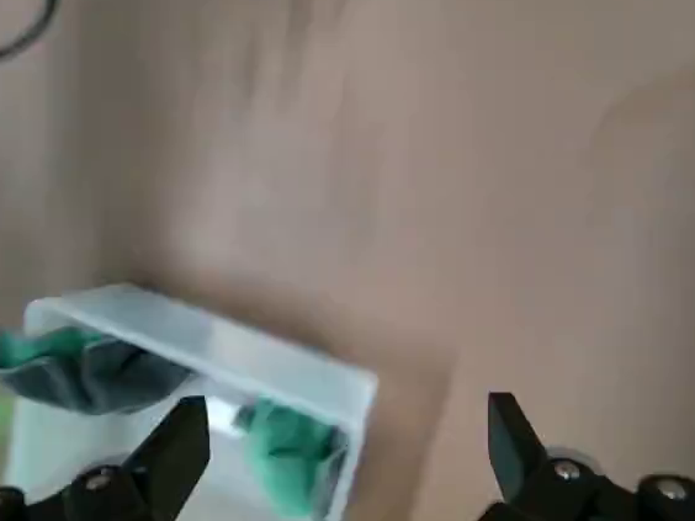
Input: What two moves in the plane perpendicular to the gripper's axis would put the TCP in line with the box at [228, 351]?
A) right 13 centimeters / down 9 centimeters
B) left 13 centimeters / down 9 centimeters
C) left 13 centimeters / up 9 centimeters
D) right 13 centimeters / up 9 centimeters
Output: B
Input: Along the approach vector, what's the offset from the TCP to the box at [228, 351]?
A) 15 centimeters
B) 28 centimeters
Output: B
